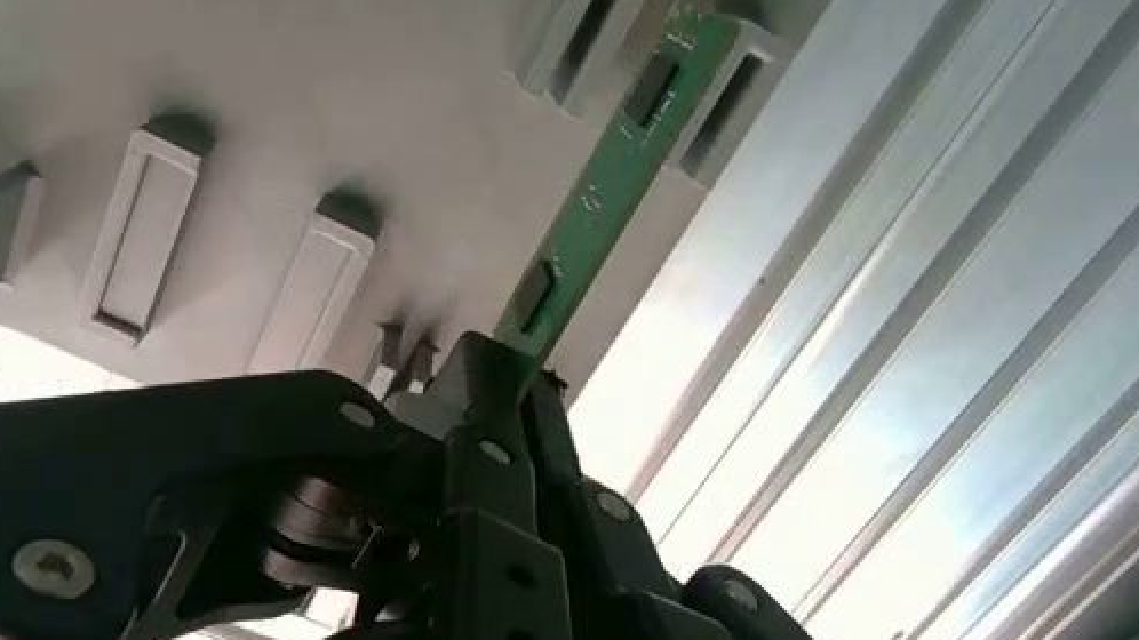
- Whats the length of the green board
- 6.2 centimeters
